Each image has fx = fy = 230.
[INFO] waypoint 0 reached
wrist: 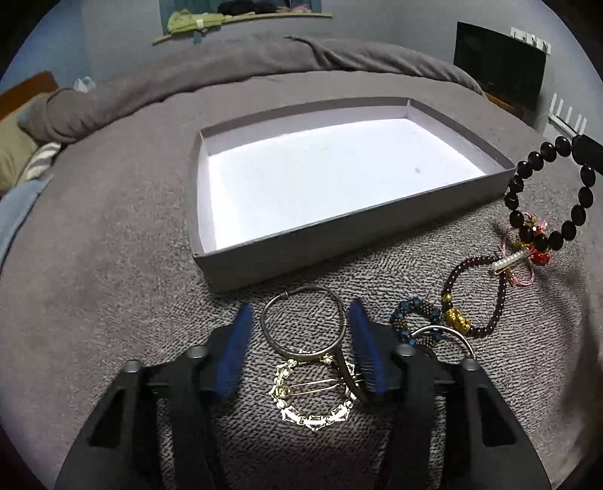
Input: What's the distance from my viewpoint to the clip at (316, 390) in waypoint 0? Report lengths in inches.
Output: About 3.6 inches.
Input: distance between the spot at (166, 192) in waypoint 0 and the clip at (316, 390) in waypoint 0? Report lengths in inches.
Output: About 8.5 inches.
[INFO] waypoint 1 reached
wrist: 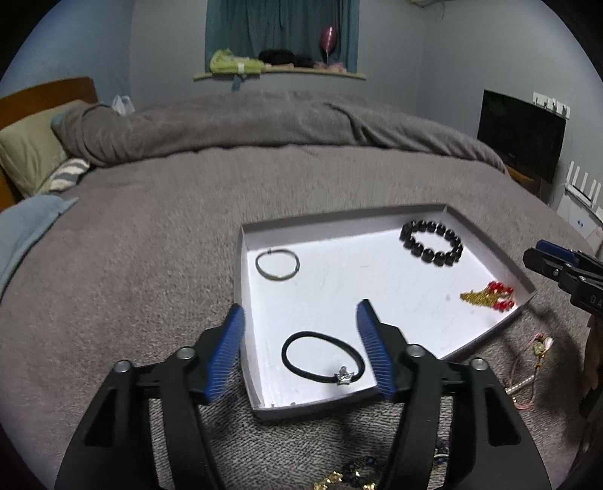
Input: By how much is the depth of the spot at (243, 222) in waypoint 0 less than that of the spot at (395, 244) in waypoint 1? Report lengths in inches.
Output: 4.1 inches.
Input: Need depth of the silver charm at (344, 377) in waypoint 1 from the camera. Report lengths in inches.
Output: About 5.7 inches.
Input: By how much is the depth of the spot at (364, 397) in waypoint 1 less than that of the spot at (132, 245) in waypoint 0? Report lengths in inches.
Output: 1.5 inches.
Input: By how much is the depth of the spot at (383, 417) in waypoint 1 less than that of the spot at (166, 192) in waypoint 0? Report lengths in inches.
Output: 3.2 inches.
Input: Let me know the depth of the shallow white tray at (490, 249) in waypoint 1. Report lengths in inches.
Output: About 8.8 inches.
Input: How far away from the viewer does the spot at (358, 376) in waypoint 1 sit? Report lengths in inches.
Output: About 5.7 inches.
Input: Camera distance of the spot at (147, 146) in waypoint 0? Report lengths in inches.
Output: About 11.2 inches.
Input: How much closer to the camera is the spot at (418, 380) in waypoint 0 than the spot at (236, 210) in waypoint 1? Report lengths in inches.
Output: 10.6 inches.
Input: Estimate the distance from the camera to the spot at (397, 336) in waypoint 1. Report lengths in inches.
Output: About 3.3 inches.
